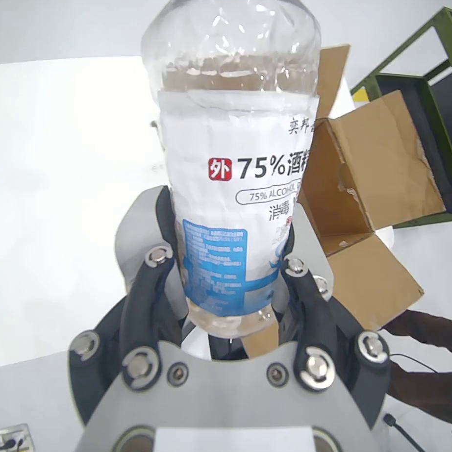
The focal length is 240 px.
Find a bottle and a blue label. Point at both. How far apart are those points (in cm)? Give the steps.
Bottle: at (231, 53), depth ≈ 6.4 cm
Blue label: at (215, 260), depth ≈ 9.5 cm
Difference across the image ≈ 6.4 cm
Depth difference = 9.5 - 6.4 = 3.1 cm
Total distance = sqrt(difference across the image^2 + depth difference^2) = sqrt(6.4^2 + 3.1^2) = 7.1 cm
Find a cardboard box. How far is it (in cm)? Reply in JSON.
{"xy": [368, 177], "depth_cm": 40.2}
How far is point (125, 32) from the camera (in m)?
1.191
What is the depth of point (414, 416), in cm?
123.2
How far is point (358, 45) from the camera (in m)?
1.657
